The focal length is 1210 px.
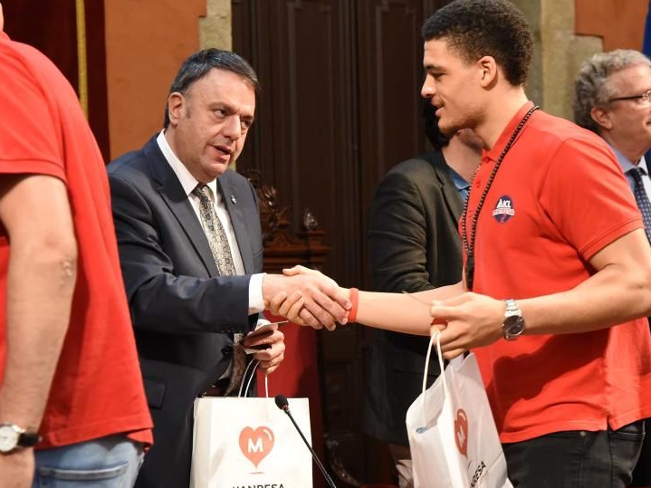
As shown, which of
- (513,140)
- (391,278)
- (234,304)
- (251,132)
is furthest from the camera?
(251,132)

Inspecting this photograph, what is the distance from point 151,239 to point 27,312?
1386 mm

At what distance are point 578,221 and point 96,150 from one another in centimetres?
77

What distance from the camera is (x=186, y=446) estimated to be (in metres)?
2.76

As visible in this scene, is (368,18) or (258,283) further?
(368,18)

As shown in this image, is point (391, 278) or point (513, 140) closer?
point (513, 140)

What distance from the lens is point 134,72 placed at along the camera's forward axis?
386 cm

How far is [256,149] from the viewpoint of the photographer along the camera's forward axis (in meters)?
4.35

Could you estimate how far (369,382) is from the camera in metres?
3.52

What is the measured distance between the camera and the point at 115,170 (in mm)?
2876

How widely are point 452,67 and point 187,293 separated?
0.85 meters

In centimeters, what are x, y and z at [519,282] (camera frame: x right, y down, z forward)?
(32, 6, 199)

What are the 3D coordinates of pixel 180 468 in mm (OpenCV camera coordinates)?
(-326, 505, 2739)

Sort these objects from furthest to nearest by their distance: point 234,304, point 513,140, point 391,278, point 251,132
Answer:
point 251,132 → point 391,278 → point 234,304 → point 513,140

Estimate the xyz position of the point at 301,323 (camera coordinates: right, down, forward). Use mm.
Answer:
(-55, 181, 2757)

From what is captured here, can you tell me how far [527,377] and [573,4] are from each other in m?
3.20

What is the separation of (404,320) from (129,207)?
2.33 feet

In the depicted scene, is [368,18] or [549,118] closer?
[549,118]

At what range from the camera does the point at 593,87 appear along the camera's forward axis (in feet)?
12.3

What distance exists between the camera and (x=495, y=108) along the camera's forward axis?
212cm

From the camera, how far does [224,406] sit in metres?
2.63

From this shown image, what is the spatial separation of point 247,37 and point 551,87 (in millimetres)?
1258

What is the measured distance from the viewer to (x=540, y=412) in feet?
6.40
